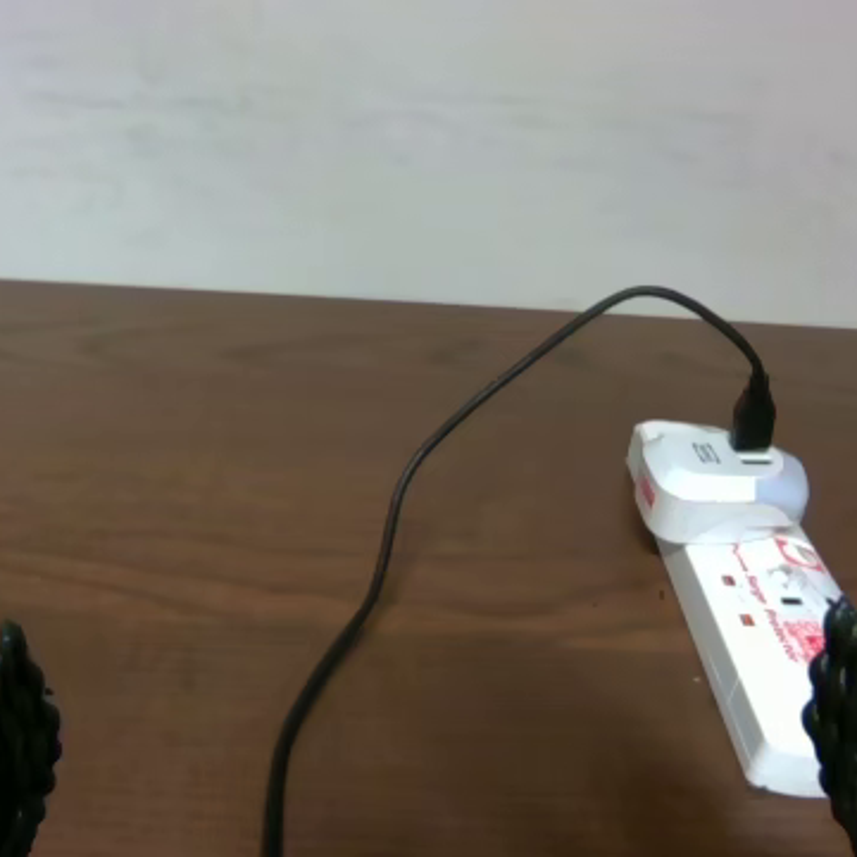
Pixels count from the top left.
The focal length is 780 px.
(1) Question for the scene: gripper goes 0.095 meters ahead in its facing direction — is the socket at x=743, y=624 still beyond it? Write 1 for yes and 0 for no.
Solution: 1
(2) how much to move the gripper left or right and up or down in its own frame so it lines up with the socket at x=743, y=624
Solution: 5.0 inches right, then 4.8 inches down.
